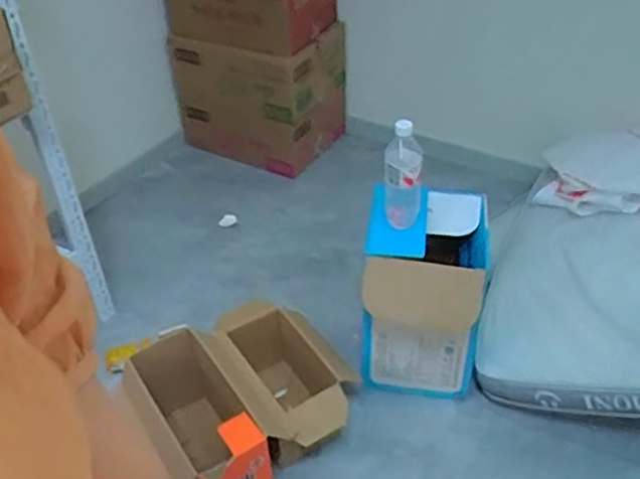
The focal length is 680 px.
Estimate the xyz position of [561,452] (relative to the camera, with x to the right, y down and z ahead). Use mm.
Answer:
(456, 403, 1280)

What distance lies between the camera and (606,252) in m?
1.375

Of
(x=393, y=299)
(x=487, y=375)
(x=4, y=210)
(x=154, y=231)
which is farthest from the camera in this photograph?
(x=154, y=231)

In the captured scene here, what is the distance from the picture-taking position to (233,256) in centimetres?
178.3

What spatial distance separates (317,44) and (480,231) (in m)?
0.734

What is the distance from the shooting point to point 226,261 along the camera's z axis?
177.7 centimetres

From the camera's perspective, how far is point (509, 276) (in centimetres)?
141.9

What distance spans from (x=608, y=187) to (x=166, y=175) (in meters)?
1.165

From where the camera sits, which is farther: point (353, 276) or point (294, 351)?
point (353, 276)

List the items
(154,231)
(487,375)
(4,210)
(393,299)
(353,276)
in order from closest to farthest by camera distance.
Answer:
(4,210) → (393,299) → (487,375) → (353,276) → (154,231)

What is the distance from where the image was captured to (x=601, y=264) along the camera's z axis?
1372 mm

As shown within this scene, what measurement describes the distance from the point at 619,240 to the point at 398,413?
0.583 meters

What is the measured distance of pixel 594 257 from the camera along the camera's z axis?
1377mm

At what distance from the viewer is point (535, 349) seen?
131.2 cm

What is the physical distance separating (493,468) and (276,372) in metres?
0.475

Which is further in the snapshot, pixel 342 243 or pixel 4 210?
pixel 342 243

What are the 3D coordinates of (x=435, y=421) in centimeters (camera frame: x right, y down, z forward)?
(23.5, 37.1, 138.2)

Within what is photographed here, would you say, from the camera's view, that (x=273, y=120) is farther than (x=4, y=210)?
Yes

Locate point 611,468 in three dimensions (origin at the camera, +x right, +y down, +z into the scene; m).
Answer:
(0.539, 0.424, 1.251)

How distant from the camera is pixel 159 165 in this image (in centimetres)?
193.3

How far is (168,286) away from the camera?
1773mm

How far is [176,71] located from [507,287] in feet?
3.444

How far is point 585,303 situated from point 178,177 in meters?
1.138
